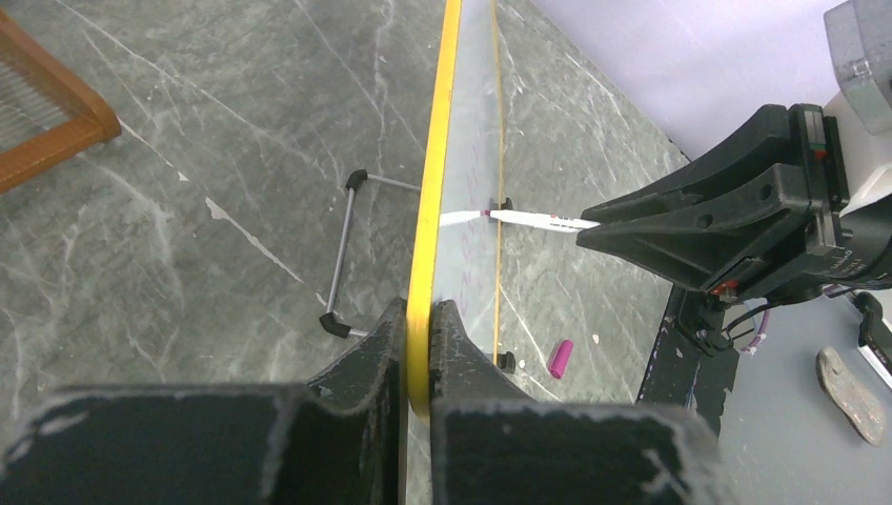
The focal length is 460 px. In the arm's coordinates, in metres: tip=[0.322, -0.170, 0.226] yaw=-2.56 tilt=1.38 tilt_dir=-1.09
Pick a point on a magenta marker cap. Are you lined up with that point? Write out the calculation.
Magenta marker cap: at (565, 347)
Going straight down, the gripper lands at: (426, 308)
Gap right in the picture ≈ 0.248 m
Gap up in the picture ≈ 0.074 m, after correcting for the viewing angle (in raw pixels, the point is below the landing spot)
Picture right, in the arm's axes = (cos(yaw), sin(yaw)) = (cos(-2.56), sin(-2.56)) = (-0.836, -0.549)
Picture up, in the arm's axes = (-sin(yaw), cos(yaw)) = (0.549, -0.836)
Move = gap right × picture right + gap up × picture up = 0.248 × (-0.836, -0.549) + 0.074 × (0.549, -0.836) = (-0.167, -0.198) m
Target = tip + move = (0.322, -0.170) + (-0.167, -0.198) = (0.155, -0.368) m
Length of the move = √((-0.167)² + (-0.198)²) = 0.259 m
Lined up (within 0.02 m)? 0.259 ≥ 0.02, so no
